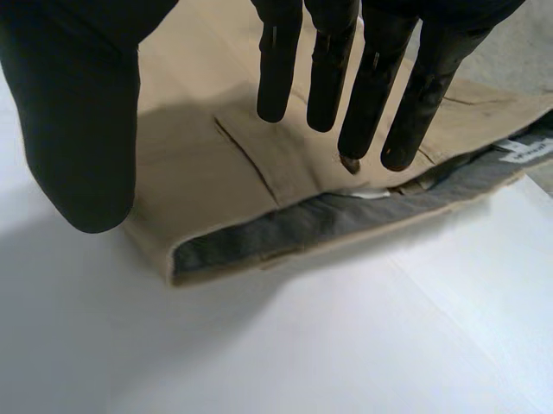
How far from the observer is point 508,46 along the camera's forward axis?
0.55 meters

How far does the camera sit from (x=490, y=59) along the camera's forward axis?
57.3 centimetres

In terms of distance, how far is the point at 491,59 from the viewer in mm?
572

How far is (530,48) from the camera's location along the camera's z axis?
21.26 inches

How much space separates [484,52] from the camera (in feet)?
1.88

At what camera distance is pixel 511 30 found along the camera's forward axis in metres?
0.55
